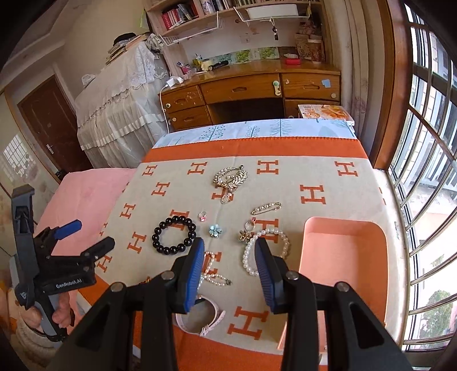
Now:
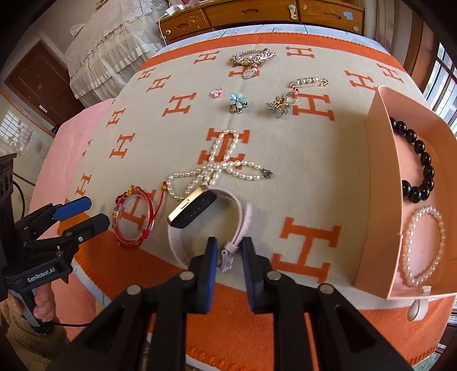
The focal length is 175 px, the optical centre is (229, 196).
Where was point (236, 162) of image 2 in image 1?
[212, 274]
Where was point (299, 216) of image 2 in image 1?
[244, 305]
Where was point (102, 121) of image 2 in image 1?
[115, 207]
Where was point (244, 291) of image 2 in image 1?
[215, 341]
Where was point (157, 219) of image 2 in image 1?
hidden
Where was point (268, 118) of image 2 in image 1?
[234, 242]
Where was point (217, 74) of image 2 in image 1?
[203, 193]
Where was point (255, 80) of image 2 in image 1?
[229, 205]
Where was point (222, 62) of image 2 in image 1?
[207, 179]
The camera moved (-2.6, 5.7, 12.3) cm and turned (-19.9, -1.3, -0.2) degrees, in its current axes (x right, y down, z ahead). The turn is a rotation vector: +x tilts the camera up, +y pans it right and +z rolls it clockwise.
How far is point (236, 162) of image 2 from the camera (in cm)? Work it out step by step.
Match in image 1: (212, 274)
Lens distortion: too large to triangulate
Depth ≈ 15.0 cm
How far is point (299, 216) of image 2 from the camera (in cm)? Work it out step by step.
Match in image 1: (244, 305)
Lens distortion: too large to triangulate
Depth ≈ 12.5 cm
